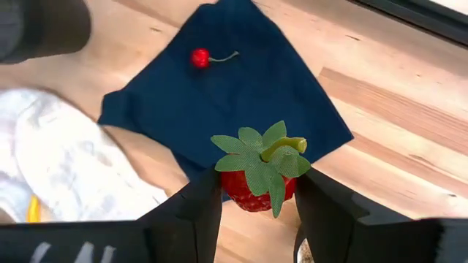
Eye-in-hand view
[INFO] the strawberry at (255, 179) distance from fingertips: 1.9cm.
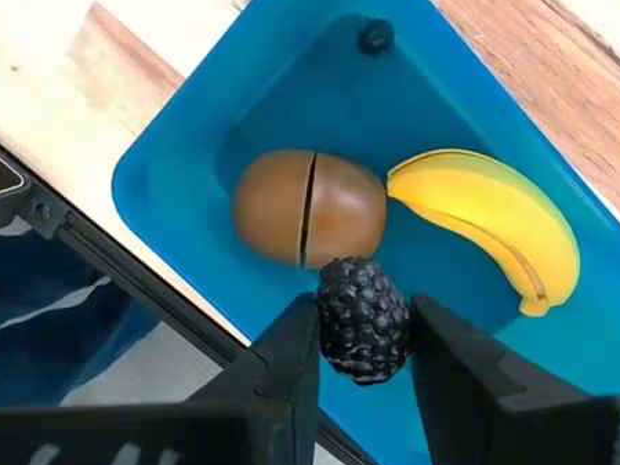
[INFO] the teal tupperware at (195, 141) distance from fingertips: 12.2cm.
